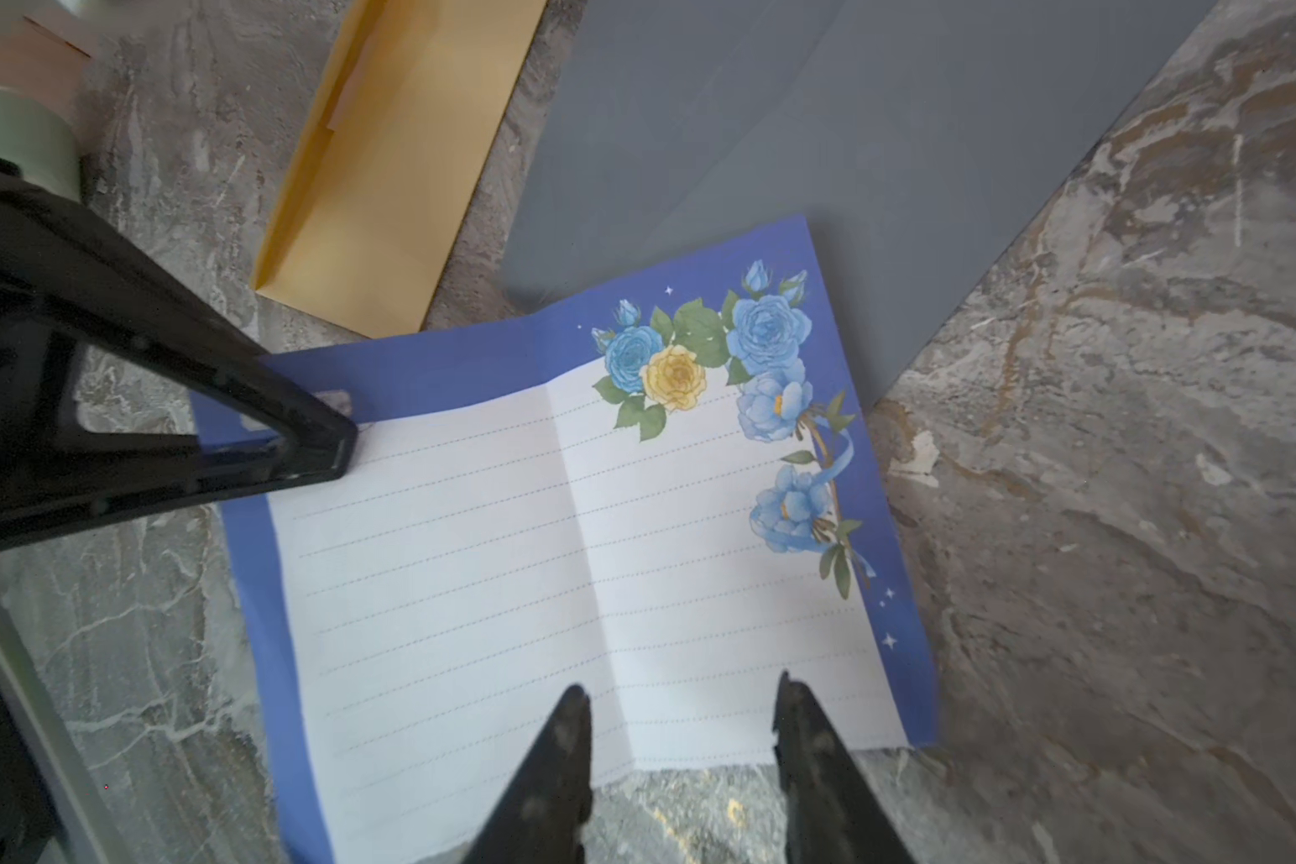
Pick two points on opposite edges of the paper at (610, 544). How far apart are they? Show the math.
Real span ~ 16.3 cm
Edges: (249, 637), (878, 476)
Span in the image = sqrt((878 - 249)**2 + (637 - 476)**2) = 649 px
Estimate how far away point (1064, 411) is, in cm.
13.8
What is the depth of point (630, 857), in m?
0.153
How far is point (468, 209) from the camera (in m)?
0.225
